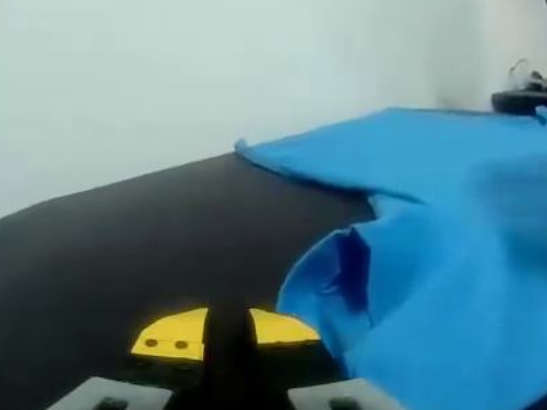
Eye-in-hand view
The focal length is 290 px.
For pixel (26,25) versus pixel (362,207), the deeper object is pixel (26,25).
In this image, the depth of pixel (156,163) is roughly 570 mm.
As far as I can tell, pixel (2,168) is 420 mm from the camera.
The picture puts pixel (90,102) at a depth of 475 mm.
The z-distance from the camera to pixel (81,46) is 429 mm.
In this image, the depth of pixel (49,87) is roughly 425 mm.
